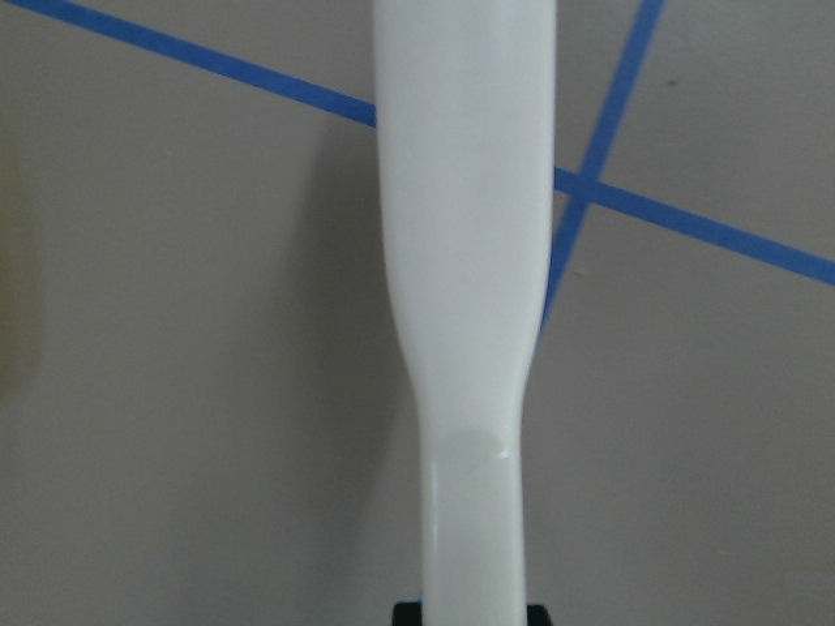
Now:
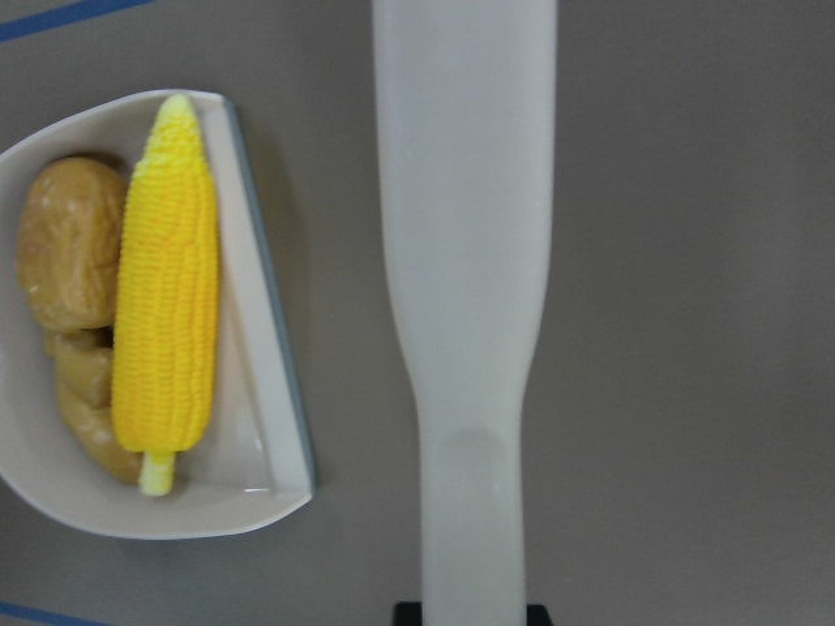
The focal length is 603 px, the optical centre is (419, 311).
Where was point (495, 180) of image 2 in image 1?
moved
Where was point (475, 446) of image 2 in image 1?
moved
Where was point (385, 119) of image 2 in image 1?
moved
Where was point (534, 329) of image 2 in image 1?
moved
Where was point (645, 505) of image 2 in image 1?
[17, 516]
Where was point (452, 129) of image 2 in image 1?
moved
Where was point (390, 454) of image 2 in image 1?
out of view
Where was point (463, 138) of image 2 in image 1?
moved
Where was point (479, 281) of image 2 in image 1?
moved
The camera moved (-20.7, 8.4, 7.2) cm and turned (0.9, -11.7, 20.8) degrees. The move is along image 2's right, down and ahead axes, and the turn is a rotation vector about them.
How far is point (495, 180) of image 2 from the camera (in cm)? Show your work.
In image 1: it moved, so can't triangulate
Depth ≈ 11.7 cm
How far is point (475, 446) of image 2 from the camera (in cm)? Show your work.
In image 1: it moved, so can't triangulate
Depth ≈ 12.2 cm
